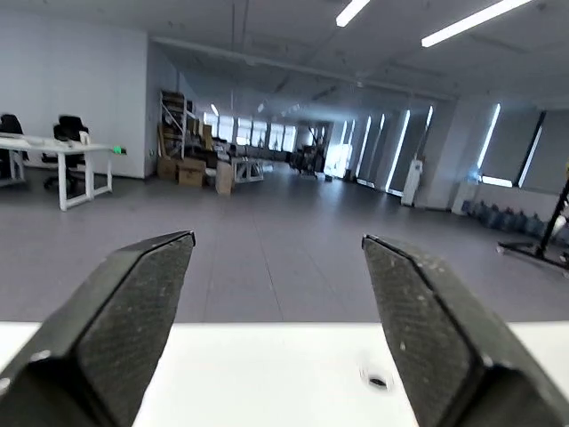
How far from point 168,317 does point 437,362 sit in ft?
0.23

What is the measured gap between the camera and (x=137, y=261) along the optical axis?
67 millimetres

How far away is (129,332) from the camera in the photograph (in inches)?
2.38

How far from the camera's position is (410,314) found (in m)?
0.07

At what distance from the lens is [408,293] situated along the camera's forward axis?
6.8 cm

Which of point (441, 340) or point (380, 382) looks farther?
point (380, 382)

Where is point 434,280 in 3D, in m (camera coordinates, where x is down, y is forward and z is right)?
(0.012, 0.062, 0.034)

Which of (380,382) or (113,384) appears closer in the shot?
(113,384)

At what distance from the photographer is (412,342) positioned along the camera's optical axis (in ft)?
0.22

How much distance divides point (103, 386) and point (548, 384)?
0.252 ft

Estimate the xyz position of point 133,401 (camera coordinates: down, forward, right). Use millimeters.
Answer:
(40, 62, -35)

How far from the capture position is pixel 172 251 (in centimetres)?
8.2

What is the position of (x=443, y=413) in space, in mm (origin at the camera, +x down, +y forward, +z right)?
(37, 54, 32)

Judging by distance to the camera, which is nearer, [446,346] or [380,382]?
[446,346]

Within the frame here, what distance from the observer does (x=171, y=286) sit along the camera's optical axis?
0.08 metres

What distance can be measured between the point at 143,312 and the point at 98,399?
0.065 feet

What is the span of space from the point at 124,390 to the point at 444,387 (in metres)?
0.07

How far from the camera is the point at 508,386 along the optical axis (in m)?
0.04

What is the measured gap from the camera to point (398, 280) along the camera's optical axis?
0.239 ft

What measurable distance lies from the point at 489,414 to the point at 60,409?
0.244ft

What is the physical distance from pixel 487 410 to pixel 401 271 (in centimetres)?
3.2
